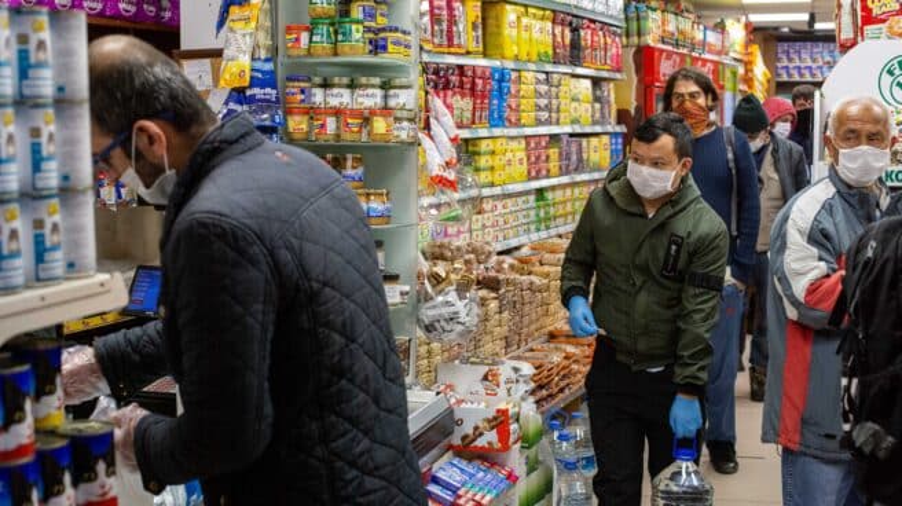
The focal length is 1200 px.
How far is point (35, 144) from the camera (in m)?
1.82
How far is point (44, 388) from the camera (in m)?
1.93
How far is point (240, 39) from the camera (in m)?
4.16
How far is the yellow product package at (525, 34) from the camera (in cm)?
652.3
